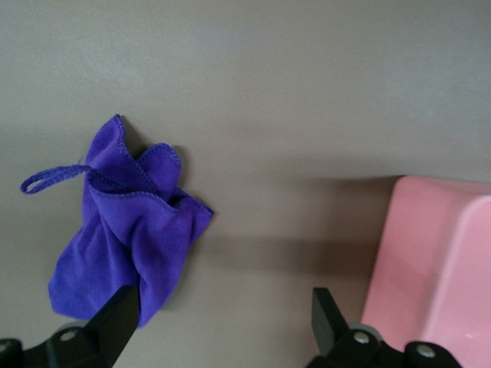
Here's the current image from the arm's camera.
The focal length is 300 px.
Q1. What direction, left or right, puts the gripper in line with the pink bin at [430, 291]?
A: left
B: right
A1. B

Q2. In the direction the gripper is pointing, how far off is the pink bin?
A: 0.4 cm
B: 0.2 cm
C: 1.9 cm
D: 0.9 cm
A2. C

Q3. Align with the cloth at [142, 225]: left or right?
A: left
B: right
A3. A

Q4. Would the gripper still be short of the cloth after advancing 4.5 cm in the direction it points?
A: No
B: Yes
A4. B

